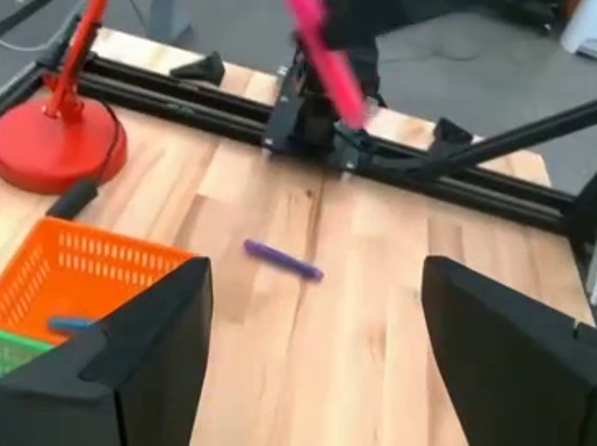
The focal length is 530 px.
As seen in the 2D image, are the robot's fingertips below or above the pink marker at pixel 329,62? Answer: Below
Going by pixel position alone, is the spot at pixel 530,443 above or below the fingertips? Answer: Below
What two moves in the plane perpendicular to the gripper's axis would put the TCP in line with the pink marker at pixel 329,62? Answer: Right by 12 mm, then up by 31 mm
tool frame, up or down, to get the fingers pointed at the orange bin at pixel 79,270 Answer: Down
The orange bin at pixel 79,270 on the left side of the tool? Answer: Yes
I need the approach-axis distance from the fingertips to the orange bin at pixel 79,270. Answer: 341 mm
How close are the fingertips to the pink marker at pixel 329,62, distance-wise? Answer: 128 mm
